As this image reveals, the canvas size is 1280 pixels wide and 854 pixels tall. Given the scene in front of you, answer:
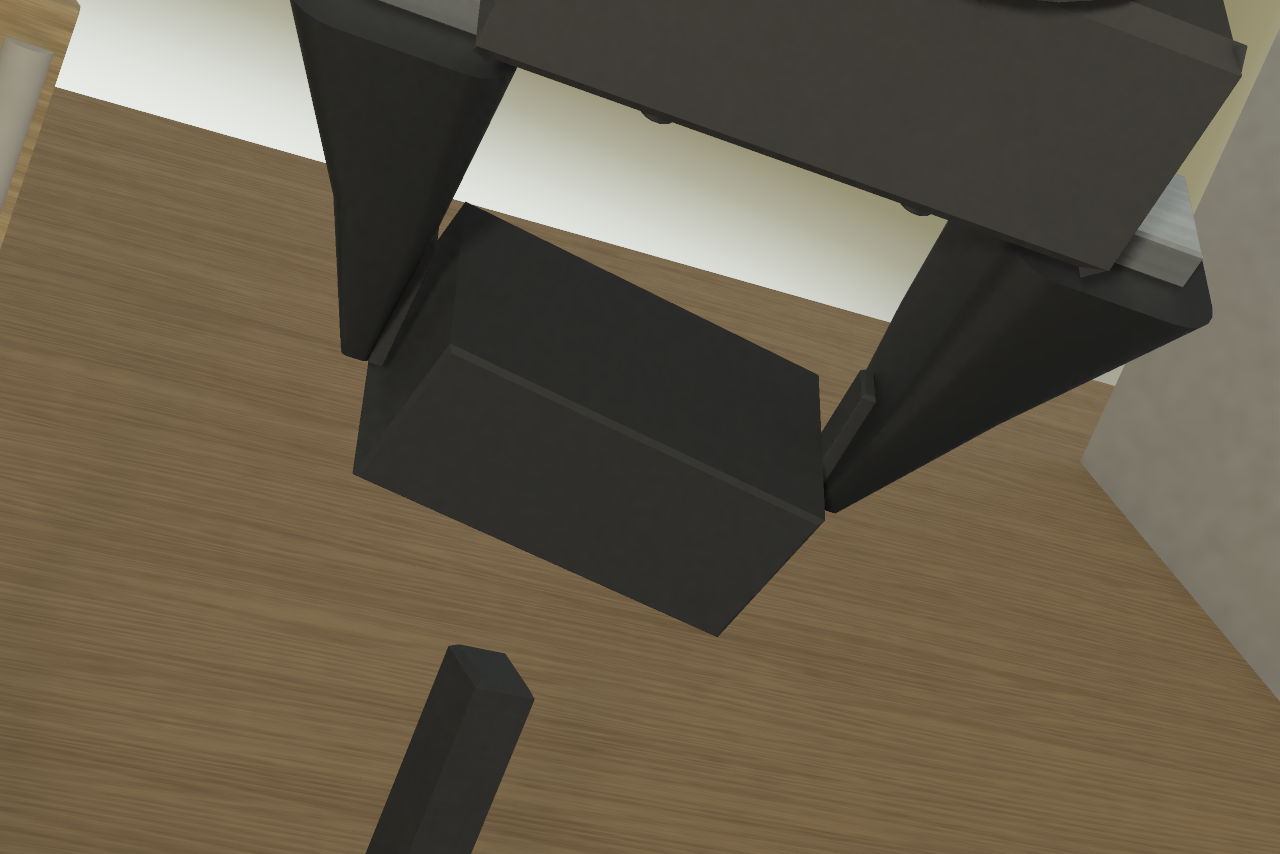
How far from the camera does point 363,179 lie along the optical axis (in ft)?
1.12

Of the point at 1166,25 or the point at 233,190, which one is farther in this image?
the point at 233,190

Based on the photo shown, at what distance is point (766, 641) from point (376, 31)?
3.34 metres

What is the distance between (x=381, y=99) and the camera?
332 mm

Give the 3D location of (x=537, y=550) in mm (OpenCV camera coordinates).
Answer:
(-14, 17, 380)

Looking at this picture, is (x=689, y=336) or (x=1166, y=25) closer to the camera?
(x=1166, y=25)

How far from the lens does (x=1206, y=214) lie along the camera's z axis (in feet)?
16.66

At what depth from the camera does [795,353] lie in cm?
520.1

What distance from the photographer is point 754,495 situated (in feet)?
1.22

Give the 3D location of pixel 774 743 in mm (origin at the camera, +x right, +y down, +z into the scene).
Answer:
(160, 377, 3316)

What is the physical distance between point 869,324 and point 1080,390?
515 millimetres

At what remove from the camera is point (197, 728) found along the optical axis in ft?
9.05

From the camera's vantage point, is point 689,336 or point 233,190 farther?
point 233,190

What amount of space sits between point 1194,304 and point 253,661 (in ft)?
8.73

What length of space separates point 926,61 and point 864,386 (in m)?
0.07

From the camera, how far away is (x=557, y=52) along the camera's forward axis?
31.7 cm

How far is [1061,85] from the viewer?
0.32m
